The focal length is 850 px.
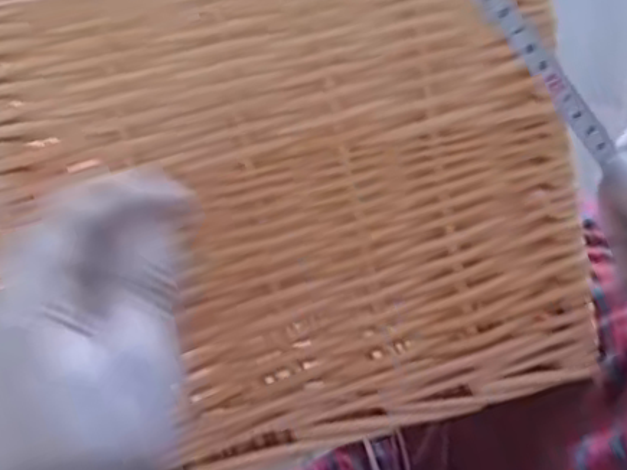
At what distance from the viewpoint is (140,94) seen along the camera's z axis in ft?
1.52

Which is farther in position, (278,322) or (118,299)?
(278,322)

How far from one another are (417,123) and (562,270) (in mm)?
127

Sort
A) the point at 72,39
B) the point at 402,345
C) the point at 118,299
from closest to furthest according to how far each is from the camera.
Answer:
the point at 118,299, the point at 72,39, the point at 402,345

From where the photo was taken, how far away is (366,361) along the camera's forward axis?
0.50m

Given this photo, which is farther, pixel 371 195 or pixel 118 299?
pixel 371 195

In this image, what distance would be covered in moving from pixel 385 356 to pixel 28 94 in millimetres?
235

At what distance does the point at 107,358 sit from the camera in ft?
1.14

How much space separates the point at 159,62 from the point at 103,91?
0.03m

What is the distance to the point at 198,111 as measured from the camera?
0.47m

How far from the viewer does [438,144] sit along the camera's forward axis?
482mm

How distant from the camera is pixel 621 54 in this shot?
947mm

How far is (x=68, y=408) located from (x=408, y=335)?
0.683 ft

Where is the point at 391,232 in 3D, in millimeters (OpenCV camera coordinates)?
(45, -2, 488)

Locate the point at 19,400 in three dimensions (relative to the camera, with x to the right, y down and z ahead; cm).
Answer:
(-10.5, 5.9, 35.1)

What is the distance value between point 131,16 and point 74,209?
0.14 m

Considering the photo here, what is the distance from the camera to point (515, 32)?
0.35 metres

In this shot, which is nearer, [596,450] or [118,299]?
[118,299]

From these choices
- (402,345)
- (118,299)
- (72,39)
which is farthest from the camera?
(402,345)

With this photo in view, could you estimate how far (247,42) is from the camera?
18.18 inches

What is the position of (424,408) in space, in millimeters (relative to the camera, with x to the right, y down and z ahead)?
(65, 99, 507)

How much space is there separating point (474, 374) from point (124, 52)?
10.45 inches

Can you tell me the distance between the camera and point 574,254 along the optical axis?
500mm
